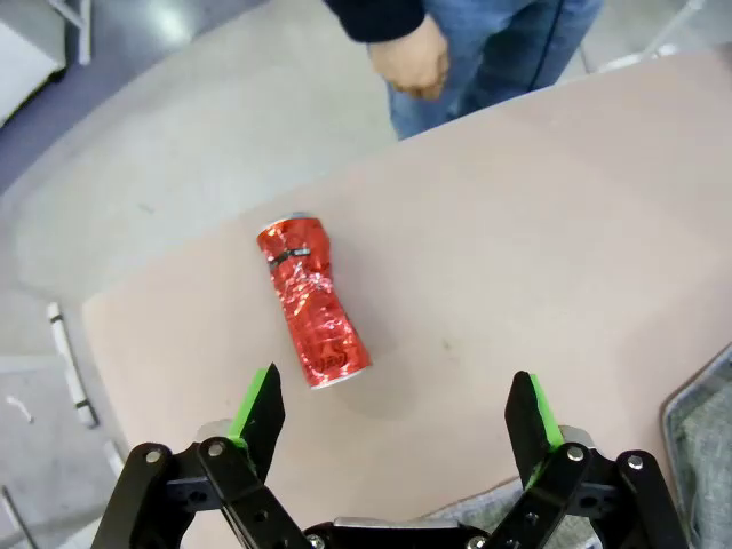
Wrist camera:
**Question:** What is the direct line distance between the spot at (630, 419) and the red can located at (312, 302)? Roughly is fine.
**Answer:** 285mm

**Question:** Guess how far the red can located at (312, 302) is from the lens. Roughly is fine.
**Answer:** 276mm

**Question:** At what distance from the camera does the spot at (388, 225) appear? Roughly is fine.
**Answer:** 304mm

